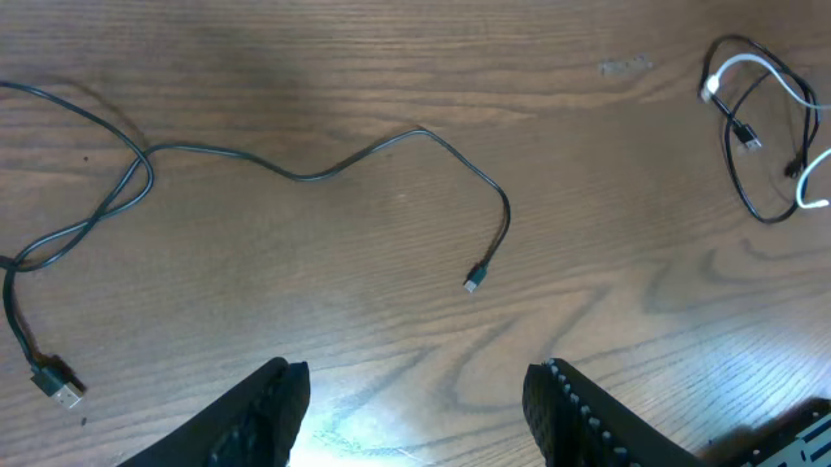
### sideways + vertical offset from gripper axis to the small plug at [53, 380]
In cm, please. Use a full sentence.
To center the small plug at [53, 380] on the tool axis, the gripper moves 22.3 cm left and 12.1 cm down.

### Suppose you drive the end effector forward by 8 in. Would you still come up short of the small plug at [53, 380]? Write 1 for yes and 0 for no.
0

